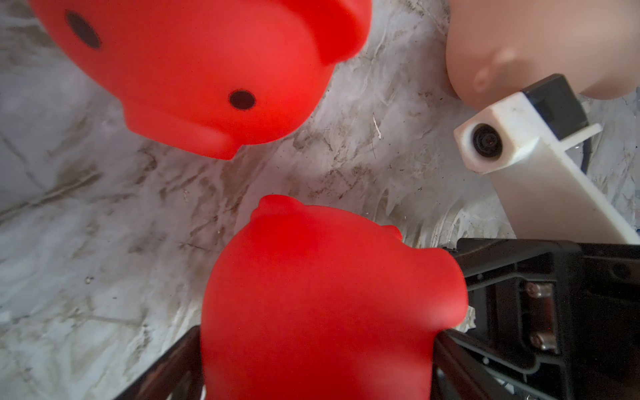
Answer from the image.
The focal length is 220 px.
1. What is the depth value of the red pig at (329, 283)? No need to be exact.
7 centimetres
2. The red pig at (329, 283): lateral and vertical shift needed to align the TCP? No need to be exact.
right: 0 centimetres; up: 3 centimetres
